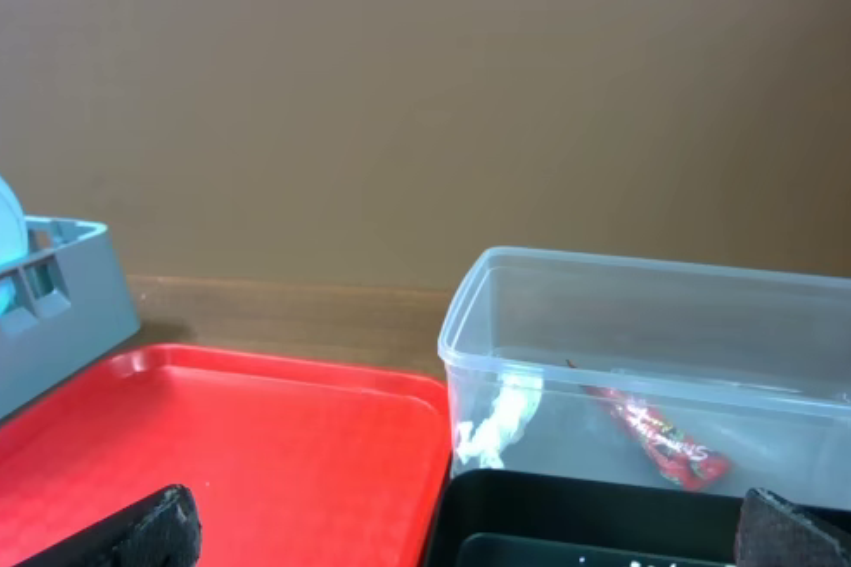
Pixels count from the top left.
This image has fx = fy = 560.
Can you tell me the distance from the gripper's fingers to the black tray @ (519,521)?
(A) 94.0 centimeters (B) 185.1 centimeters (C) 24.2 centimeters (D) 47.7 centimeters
C
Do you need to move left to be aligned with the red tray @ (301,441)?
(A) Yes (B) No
A
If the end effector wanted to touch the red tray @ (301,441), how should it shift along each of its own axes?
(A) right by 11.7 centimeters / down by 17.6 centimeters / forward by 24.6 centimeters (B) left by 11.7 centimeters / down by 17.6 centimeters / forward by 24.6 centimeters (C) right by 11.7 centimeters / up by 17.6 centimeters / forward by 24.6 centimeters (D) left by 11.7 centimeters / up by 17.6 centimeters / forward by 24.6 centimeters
B
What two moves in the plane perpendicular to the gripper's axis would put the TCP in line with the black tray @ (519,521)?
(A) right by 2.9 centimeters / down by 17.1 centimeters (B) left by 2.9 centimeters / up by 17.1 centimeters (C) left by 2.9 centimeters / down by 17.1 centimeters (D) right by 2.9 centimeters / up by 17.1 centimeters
A
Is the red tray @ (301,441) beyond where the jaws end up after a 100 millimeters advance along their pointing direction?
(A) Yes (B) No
A
